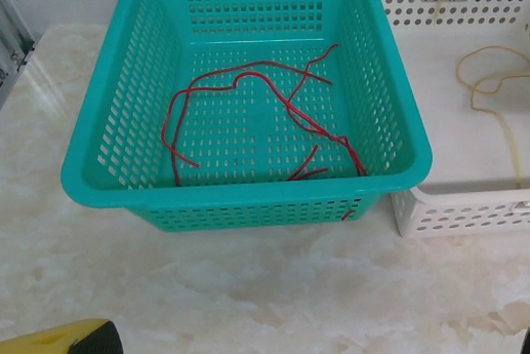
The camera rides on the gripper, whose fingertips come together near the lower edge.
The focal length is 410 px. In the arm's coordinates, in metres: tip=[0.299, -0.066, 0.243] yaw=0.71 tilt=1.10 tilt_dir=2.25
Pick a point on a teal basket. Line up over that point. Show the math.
Teal basket: pixel (243, 214)
Going straight down, the gripper lands: below the image
Offset right in the image ≈ -0.051 m
Offset up in the image ≈ 0.159 m
Image right, in the arm's axes = (cos(yaw), sin(yaw)) = (cos(0.71), sin(0.71)) = (0.758, 0.652)
Image up, in the arm's axes = (-sin(yaw), cos(yaw)) = (-0.652, 0.758)
Move = offset right * image right + offset up * image up = -0.051 * (0.758, 0.652) + 0.159 * (-0.652, 0.758) = (-0.142, 0.087) m
Target = tip + move = (0.299, -0.066) + (-0.142, 0.087) = (0.157, 0.021) m
Distance to move = sqrt((-0.142)^2 + 0.087^2) = 0.167 m
Lined up already (within 0.02 m)? 0.167 >= 0.02, so no
